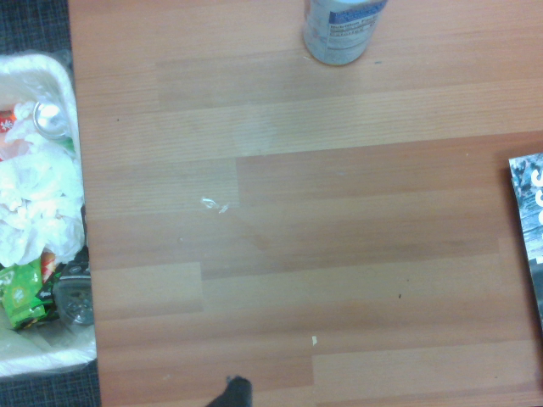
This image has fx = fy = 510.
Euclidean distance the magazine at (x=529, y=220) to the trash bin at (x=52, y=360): 637 millimetres
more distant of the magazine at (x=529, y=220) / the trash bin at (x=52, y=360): the trash bin
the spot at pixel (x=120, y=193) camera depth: 438 millimetres
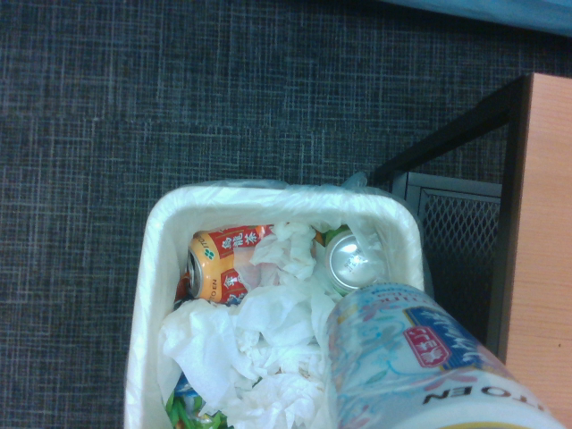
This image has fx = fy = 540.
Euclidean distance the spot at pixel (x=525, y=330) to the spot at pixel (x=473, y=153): 471 millimetres
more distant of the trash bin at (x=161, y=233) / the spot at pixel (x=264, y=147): the spot at pixel (x=264, y=147)
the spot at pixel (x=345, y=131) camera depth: 740 millimetres
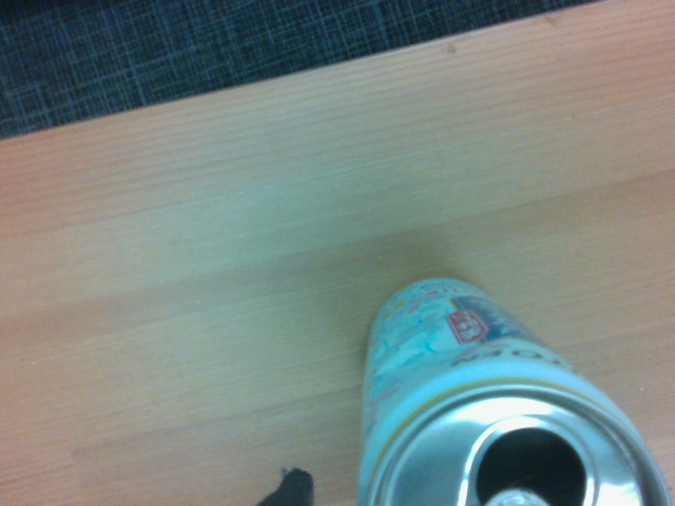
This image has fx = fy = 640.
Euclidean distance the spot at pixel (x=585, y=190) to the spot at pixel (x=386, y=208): 73 millimetres
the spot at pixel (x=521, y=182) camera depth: 236 millimetres
